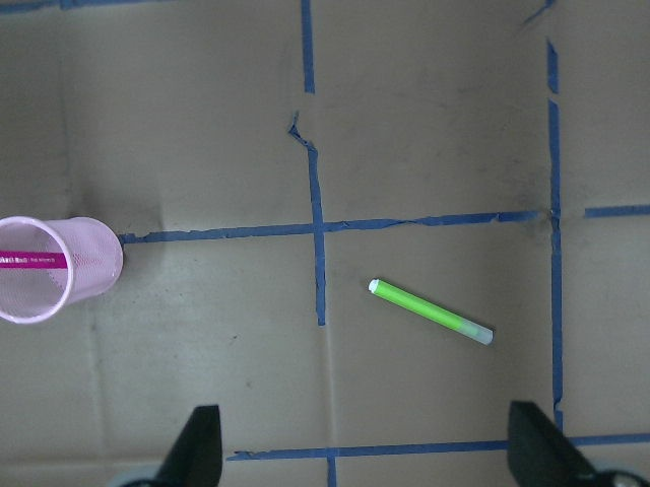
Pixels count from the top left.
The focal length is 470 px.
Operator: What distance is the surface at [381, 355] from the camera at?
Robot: 488 mm.
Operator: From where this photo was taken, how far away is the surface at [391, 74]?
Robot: 464 mm.
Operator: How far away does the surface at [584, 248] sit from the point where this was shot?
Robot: 473 mm.
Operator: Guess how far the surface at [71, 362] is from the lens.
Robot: 499 mm.
